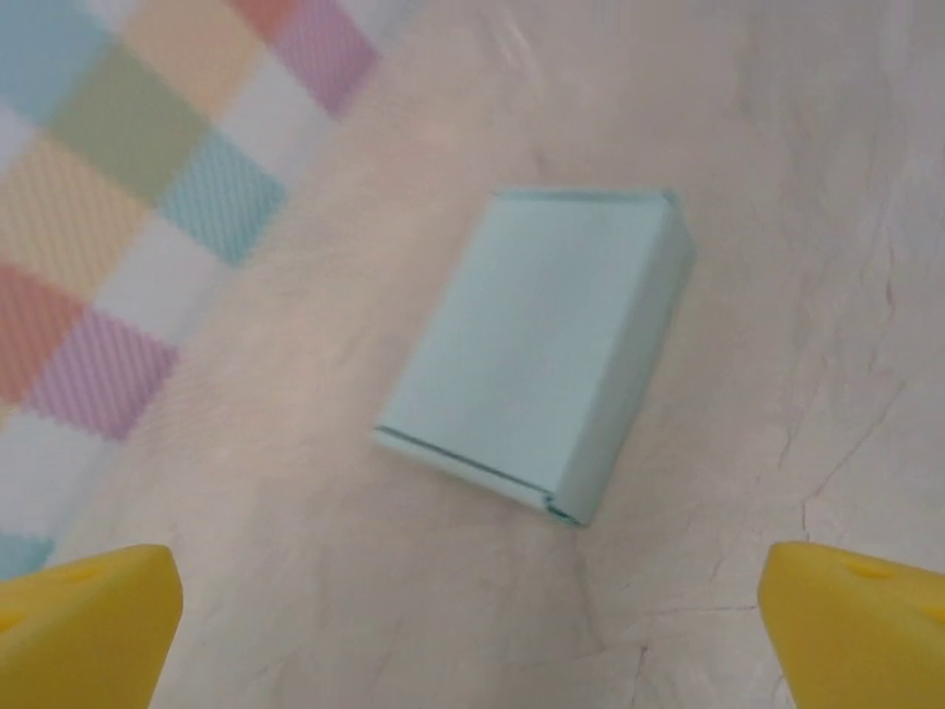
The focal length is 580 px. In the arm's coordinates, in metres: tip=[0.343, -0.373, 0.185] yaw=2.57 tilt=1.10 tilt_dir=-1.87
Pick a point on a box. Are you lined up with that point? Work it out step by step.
Box: at (517, 398)
Going straight down, the gripper lands at: (679, 663)
Offset right in the picture ~ -0.040 m
Offset up in the picture ~ 0.104 m
Picture right, in the arm's axes = (cos(yaw), sin(yaw)) = (cos(2.57), sin(2.57)) = (-0.841, 0.541)
Picture up, in the arm's axes = (-sin(yaw), cos(yaw)) = (-0.541, -0.841)
Move = offset right * picture right + offset up * picture up = -0.040 * (-0.841, 0.541) + 0.104 * (-0.541, -0.841) = (-0.023, -0.109) m
New position = tip + move = (0.343, -0.373) + (-0.023, -0.109) = (0.320, -0.482) m
Distance to move = sqrt((-0.023)**2 + (-0.109)**2) = 0.111 m
Lined up (within 0.02 m)? 0.111 >= 0.02, so no
